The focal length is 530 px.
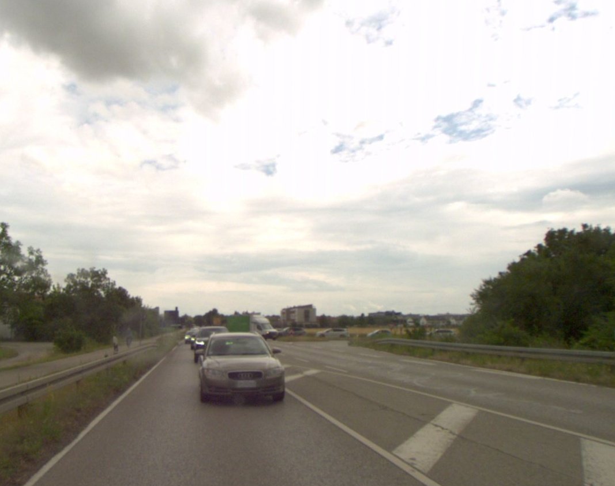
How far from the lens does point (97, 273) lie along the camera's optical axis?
2144 inches

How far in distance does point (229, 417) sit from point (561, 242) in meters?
41.6

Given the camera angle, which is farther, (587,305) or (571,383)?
(587,305)

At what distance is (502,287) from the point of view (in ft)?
108

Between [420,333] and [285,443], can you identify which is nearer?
[285,443]

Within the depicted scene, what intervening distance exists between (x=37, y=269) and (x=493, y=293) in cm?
2498

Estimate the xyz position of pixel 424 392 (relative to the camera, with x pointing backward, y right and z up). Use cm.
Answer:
(-1284, 264, -357)

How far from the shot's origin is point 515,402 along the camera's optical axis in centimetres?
1146

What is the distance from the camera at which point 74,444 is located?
671 cm

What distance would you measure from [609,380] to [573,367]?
1884mm

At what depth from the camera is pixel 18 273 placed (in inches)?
822

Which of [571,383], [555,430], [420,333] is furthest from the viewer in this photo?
[420,333]

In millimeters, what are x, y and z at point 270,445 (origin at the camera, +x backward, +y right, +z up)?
(-7065, -527, -2811)

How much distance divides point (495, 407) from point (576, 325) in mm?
24649

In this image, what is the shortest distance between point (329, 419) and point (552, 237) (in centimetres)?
4182

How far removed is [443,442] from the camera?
7539 mm

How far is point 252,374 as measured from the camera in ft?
33.1

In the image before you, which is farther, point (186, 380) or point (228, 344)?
point (186, 380)

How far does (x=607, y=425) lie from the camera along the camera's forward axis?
8.98 metres

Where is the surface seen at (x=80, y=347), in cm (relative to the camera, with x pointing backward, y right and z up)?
(-3794, -1787, -795)

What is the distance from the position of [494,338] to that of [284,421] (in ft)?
58.5

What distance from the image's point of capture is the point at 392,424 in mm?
8777

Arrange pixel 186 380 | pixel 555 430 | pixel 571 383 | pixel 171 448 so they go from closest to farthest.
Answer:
pixel 171 448, pixel 555 430, pixel 571 383, pixel 186 380
